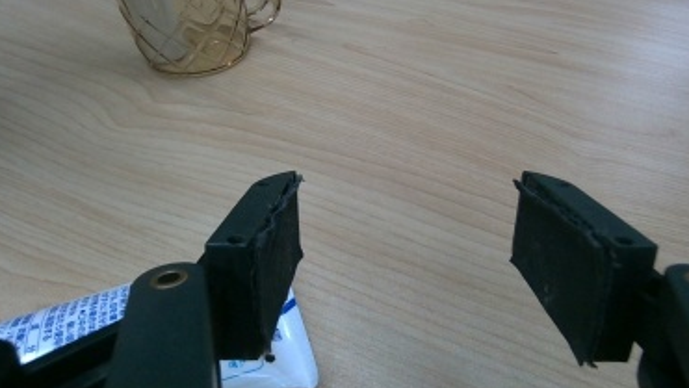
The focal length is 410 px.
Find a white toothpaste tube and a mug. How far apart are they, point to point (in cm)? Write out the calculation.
White toothpaste tube: at (43, 329), depth ≈ 9.9 cm
Mug: at (188, 15), depth ≈ 23.4 cm
Offset across the image ≈ 13.3 cm
Depth offset = 23.4 − 9.9 = 13.5 cm
Total distance = √(offset across the image² + depth offset²) = √(13.3² + 13.5²) = 19.0 cm
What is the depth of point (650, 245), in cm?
6.7
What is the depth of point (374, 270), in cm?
16.7
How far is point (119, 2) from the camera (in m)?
0.230
